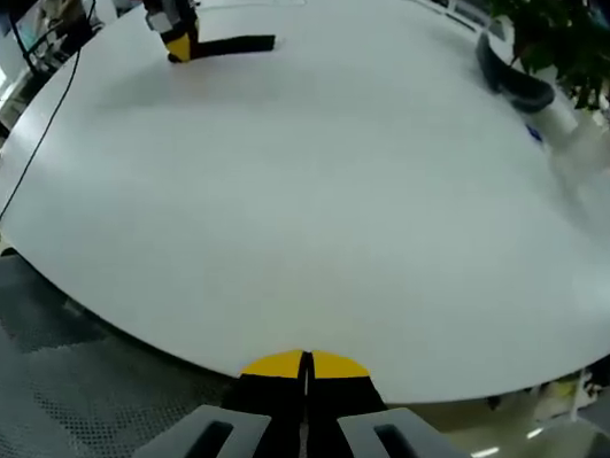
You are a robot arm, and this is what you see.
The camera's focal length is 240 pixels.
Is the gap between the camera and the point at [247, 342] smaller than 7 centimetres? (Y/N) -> N
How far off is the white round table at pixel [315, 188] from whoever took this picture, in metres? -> roughly 0.180 metres
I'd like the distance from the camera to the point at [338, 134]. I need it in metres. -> roughly 0.200 metres
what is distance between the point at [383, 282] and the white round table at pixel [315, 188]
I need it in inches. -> roughly 3.3 inches
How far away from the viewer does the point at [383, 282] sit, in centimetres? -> roughly 15.8 centimetres
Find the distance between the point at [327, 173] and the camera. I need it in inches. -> roughly 7.3 inches
